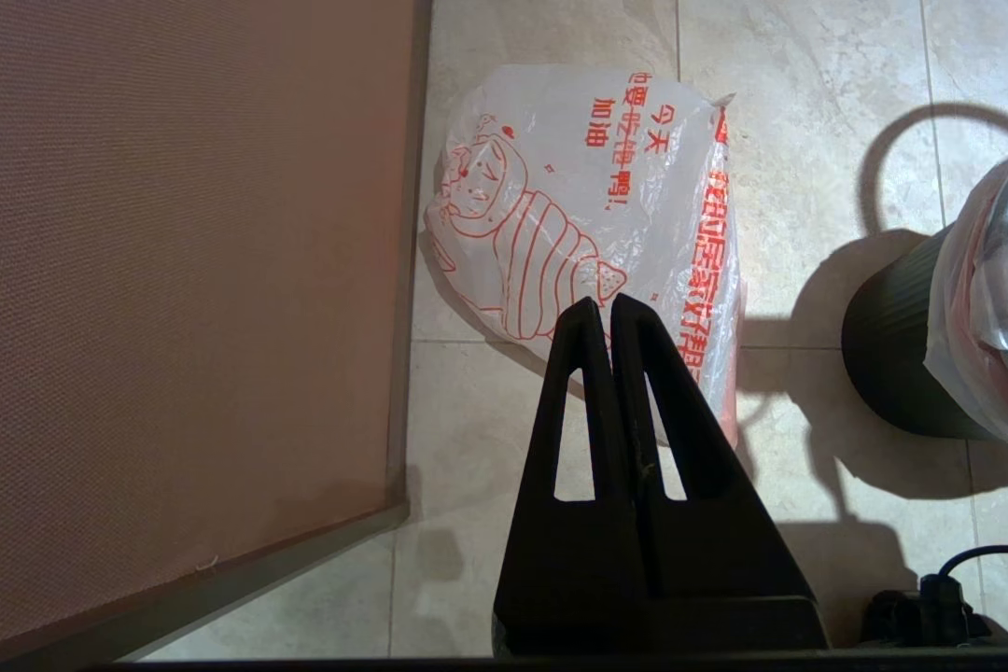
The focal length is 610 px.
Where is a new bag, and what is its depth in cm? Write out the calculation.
Location: (588, 204)
Edges: (429, 238), (737, 258)
Apparent size = sqrt((737 - 429)^2 + (258 - 238)^2) = 309 px
Physical size: about 29.4 cm
Depth = focal length * physical size / apparent size = 610 * 29.4 / 309 = 58.0 cm
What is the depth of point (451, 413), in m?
0.660
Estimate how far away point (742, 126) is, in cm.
73.2
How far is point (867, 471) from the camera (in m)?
0.655
